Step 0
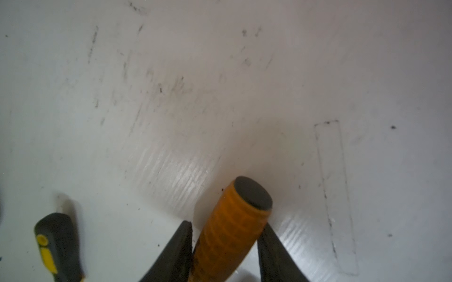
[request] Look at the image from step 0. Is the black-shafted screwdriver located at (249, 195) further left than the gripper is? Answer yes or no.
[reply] no
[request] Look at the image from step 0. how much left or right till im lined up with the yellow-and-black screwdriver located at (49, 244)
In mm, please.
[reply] 114 left
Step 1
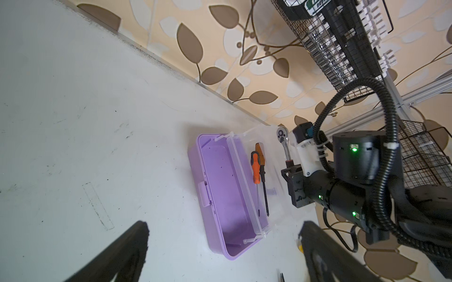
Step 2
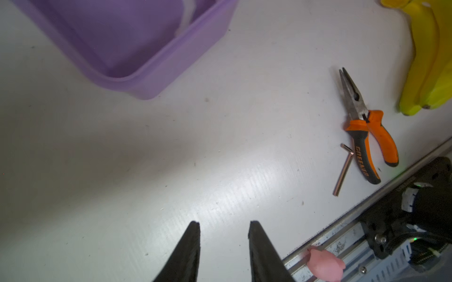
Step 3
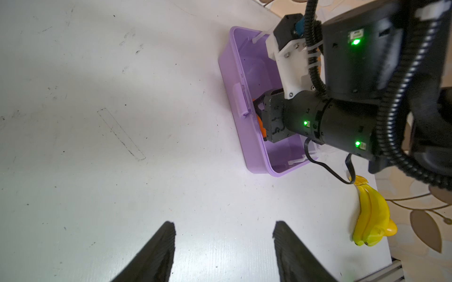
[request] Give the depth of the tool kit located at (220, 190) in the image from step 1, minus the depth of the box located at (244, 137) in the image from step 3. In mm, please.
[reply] 143
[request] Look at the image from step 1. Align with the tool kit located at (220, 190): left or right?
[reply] left
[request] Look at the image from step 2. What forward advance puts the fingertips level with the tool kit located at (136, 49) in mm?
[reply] 135
